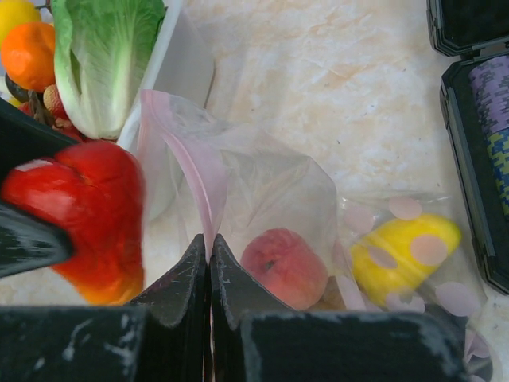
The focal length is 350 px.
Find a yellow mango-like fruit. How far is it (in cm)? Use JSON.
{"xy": [398, 276], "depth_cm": 29.2}
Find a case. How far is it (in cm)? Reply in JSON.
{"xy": [482, 31], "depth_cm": 31.5}
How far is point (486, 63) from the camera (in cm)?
29.4
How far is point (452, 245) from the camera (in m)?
0.29
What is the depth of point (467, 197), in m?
0.30
